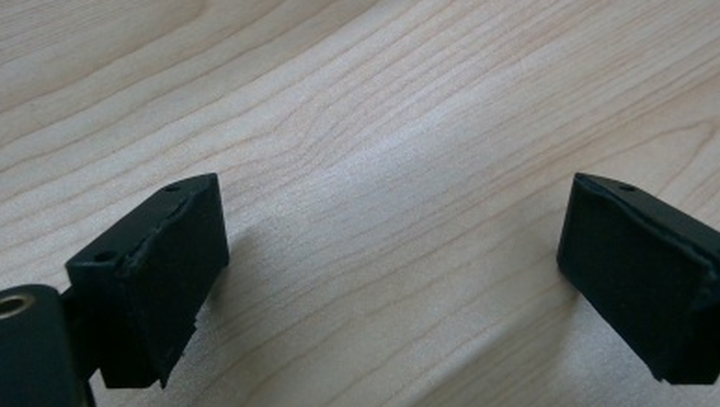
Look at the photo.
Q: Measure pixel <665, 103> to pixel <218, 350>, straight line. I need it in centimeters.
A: 14.5
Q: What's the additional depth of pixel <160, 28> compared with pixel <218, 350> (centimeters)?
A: 4.1
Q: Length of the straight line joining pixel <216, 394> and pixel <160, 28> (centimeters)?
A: 11.5
